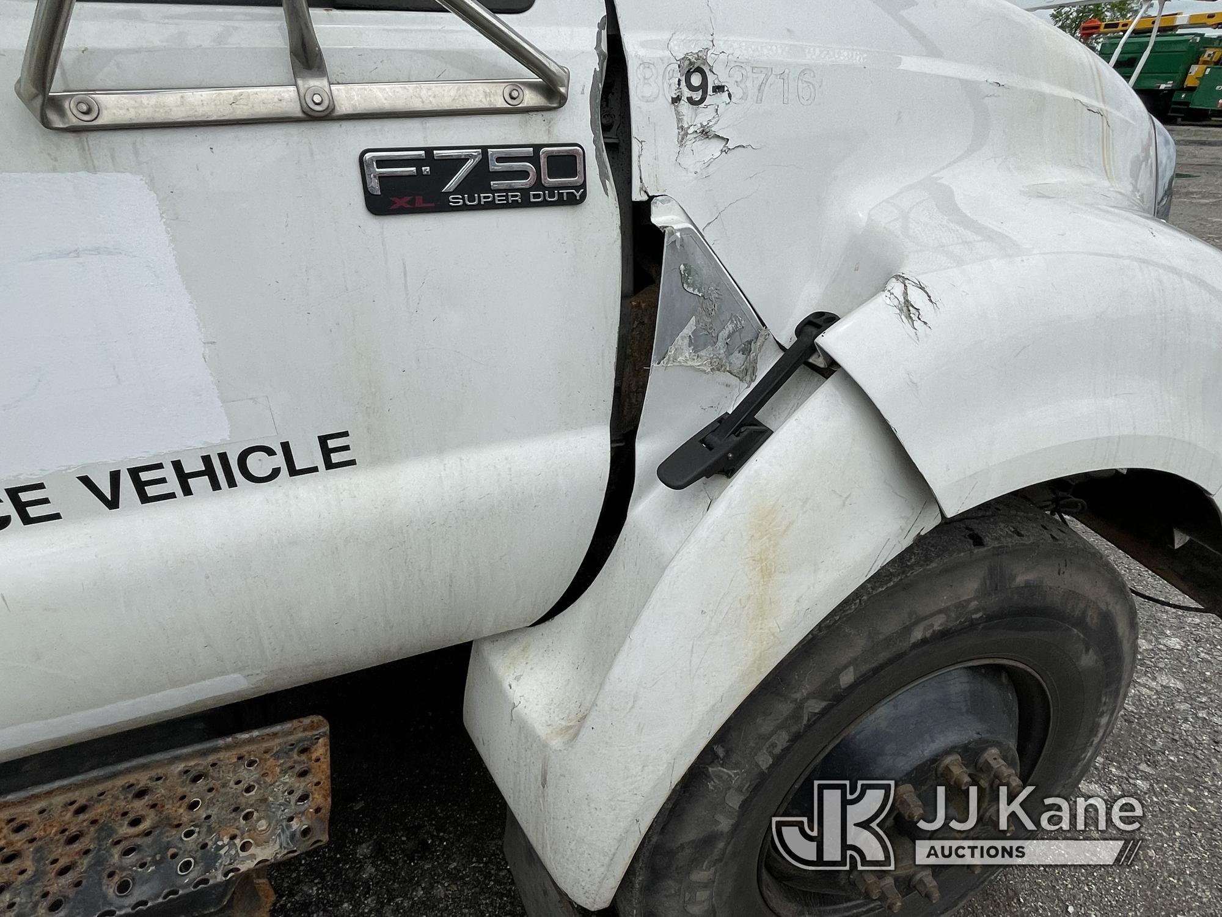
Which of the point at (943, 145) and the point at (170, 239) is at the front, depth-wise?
The point at (170, 239).

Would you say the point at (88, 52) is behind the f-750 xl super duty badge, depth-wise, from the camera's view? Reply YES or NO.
NO.

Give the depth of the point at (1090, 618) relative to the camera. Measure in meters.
1.7 metres.

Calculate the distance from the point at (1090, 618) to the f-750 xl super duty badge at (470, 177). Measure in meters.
1.2 metres.

